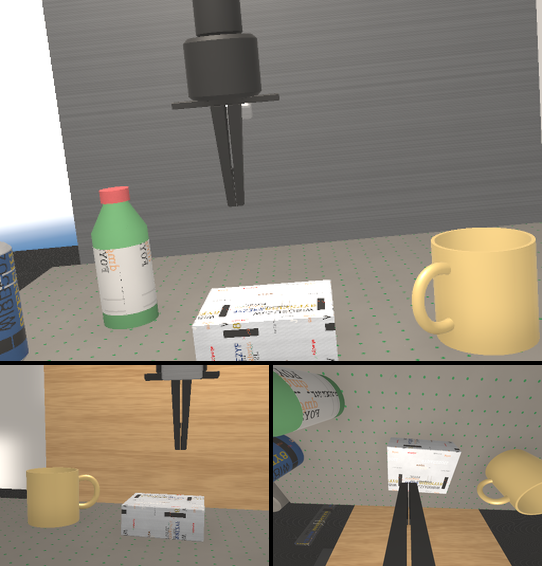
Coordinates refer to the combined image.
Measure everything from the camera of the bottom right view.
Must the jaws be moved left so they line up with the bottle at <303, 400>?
Yes.
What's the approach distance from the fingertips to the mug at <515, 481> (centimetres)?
Estimated 5.4 cm.
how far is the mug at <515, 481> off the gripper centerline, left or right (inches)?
6.6 in to the right.
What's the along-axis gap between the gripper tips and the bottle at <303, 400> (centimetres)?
Estimated 4.7 cm.
